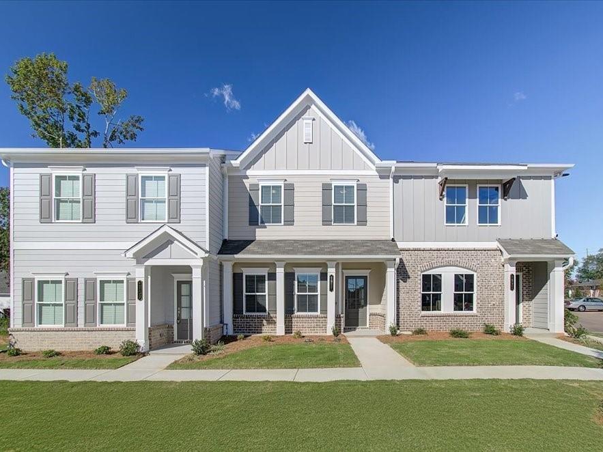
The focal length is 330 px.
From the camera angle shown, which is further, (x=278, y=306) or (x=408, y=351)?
(x=278, y=306)

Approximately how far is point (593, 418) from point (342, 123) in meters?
11.9

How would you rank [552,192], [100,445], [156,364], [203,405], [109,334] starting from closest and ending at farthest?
1. [100,445]
2. [203,405]
3. [156,364]
4. [109,334]
5. [552,192]

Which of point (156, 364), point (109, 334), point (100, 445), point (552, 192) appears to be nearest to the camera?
point (100, 445)

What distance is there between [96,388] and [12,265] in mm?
7360

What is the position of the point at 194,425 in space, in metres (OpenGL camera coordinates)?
(-1.75, -3.28, -5.50)

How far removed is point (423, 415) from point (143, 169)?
11523 millimetres

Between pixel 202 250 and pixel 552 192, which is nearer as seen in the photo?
pixel 202 250

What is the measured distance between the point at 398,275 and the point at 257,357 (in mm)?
6778

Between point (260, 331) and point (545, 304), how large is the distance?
1215cm

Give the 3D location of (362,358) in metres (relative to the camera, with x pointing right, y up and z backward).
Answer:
(1.84, -3.96, -9.78)

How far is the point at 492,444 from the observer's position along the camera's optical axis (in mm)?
4670

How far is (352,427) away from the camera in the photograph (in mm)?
5273

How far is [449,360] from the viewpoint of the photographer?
30.2 ft

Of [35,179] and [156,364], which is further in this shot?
[35,179]

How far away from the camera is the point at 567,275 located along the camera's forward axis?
4664 cm

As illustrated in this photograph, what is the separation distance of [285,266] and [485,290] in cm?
851

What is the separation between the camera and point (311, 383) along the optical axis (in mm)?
7475

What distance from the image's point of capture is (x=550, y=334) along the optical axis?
13.0 metres

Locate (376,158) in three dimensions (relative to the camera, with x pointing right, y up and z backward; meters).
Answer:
(3.23, 2.88, -13.90)

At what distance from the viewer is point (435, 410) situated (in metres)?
5.87

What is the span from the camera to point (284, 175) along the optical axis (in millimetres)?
14102

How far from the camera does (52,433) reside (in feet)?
17.4
